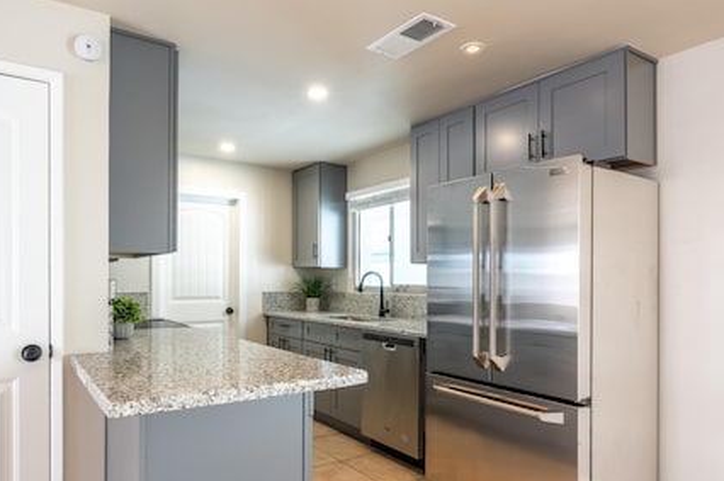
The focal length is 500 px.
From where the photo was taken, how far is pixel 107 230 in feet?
7.39

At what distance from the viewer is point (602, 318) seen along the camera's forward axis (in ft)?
7.96

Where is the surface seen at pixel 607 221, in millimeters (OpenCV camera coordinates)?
(1167, -81, 2490)

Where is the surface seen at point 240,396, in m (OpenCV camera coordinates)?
(-0.36, 0.46, 1.41)

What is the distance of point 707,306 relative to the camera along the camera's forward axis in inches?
103

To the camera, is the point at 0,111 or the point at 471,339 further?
the point at 471,339

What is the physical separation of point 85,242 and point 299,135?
229cm

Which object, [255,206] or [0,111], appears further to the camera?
[255,206]

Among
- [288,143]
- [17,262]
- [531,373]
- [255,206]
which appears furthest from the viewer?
[255,206]

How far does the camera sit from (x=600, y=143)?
2.70 m

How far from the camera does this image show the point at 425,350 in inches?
131

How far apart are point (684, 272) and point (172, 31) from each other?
113 inches

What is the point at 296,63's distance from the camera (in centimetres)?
282

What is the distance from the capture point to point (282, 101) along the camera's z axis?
11.1ft

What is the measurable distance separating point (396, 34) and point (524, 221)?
3.61 ft

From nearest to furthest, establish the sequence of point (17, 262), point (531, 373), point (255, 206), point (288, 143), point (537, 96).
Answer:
point (17, 262) → point (531, 373) → point (537, 96) → point (288, 143) → point (255, 206)

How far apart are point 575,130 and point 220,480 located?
8.07 feet

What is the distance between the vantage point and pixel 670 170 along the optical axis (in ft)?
9.19

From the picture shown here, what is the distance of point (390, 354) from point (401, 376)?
0.61ft

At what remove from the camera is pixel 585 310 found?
235 centimetres

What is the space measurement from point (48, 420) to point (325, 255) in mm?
3233

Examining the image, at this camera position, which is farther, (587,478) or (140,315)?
(140,315)

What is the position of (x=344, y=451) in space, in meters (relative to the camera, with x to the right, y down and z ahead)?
(-0.14, 1.59, 3.65)
